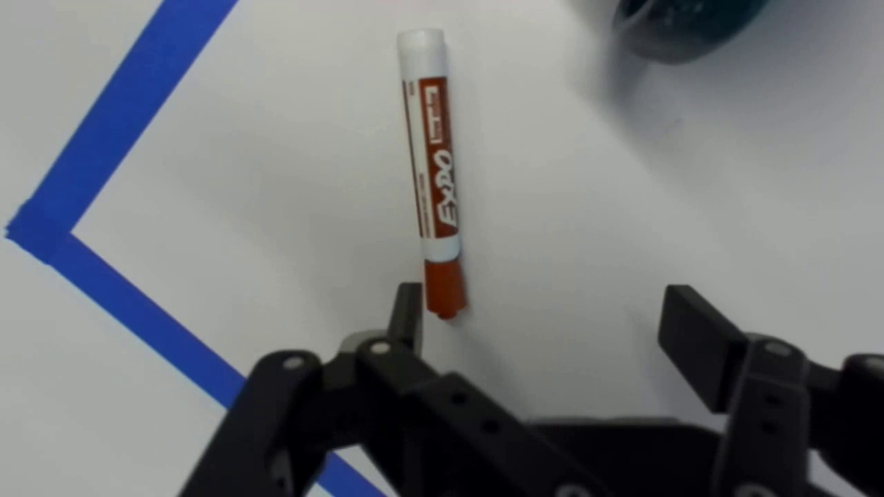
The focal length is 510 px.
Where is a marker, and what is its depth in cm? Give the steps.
Location: (422, 59)
Opposite edges: (419, 30), (450, 318)
Size in pixels = sqrt((450 - 419)**2 + (318 - 30)**2) = 290 px
True size ~ 12.0 cm
Distance = focal length * true size / size in pixels = 510 * 12.0 / 290 = 21.1 cm
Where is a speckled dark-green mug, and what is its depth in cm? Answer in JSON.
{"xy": [673, 30], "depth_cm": 14.0}
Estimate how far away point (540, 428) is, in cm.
10.0
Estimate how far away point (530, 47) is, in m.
0.198
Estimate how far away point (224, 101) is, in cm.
21.8
